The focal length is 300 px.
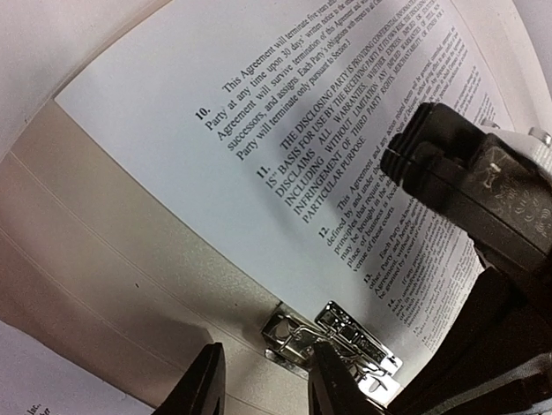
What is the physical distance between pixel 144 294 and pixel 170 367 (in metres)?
0.026

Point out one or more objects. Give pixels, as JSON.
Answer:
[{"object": "metal clip", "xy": [332, 335]}]

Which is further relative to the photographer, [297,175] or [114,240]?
[297,175]

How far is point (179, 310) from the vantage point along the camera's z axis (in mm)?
84

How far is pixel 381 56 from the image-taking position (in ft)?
0.397

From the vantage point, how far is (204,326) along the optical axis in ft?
0.286

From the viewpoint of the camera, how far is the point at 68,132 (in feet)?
0.228

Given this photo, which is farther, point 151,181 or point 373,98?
point 373,98

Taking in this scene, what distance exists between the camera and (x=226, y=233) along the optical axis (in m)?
0.090

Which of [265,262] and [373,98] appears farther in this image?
[373,98]

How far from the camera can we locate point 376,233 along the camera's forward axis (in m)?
0.117

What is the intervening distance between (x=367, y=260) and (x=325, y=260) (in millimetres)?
21

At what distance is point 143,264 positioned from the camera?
8.0 cm

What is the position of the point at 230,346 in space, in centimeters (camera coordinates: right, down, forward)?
(-1.5, 4.6, 9.1)

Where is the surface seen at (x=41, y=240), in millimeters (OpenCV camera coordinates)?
(-66, 10, 66)

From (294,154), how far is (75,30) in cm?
8.5

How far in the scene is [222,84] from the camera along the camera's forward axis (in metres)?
0.089

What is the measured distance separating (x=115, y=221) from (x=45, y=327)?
0.040 m
